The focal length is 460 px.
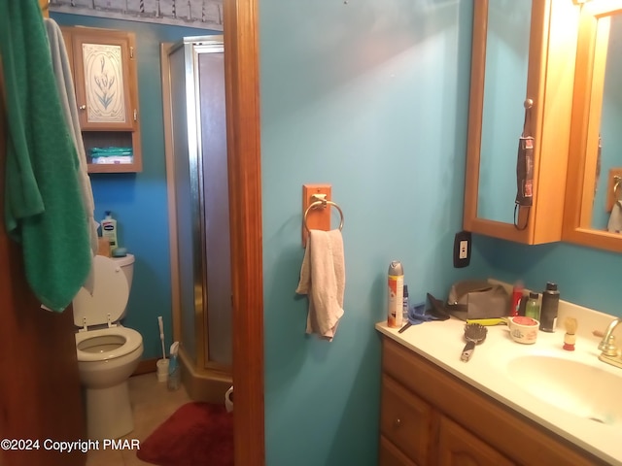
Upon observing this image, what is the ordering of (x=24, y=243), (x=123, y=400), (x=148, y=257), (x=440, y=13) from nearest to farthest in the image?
(x=24, y=243)
(x=440, y=13)
(x=123, y=400)
(x=148, y=257)

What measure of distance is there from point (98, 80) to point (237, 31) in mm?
1485

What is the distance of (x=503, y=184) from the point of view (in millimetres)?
1587

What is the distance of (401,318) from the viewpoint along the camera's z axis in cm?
153

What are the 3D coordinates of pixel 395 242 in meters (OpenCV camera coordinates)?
(0.28, 0.03, 1.55)

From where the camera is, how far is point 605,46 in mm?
1345

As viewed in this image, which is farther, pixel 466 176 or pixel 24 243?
pixel 466 176

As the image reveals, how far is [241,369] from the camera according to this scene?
1.37m

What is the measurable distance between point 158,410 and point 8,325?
138 cm

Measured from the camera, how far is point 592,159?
1.40 meters

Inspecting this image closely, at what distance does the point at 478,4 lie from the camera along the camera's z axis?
153 cm

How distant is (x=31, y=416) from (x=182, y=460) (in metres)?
0.84

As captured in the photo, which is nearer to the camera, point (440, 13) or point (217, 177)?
point (440, 13)

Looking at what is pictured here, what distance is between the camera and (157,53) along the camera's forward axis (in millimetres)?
2611

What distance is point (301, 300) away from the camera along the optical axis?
4.67 ft

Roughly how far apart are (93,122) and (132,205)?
51cm

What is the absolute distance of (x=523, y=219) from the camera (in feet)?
4.74

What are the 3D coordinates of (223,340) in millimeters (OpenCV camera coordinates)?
(-479, 585, 2516)

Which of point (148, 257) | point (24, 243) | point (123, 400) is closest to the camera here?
point (24, 243)

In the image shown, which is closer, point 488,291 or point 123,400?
point 488,291

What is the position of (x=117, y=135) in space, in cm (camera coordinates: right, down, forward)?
(-108, -54, 257)

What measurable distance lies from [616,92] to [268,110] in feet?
3.32

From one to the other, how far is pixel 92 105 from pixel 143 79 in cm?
36
